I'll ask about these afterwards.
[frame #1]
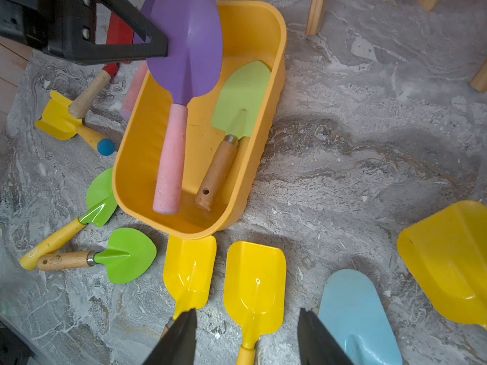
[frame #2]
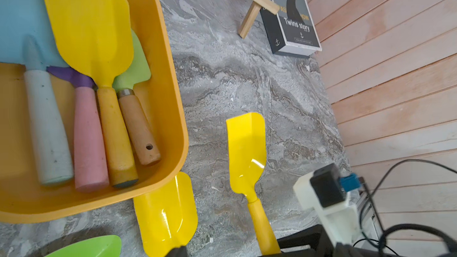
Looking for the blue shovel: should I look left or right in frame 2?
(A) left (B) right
(A)
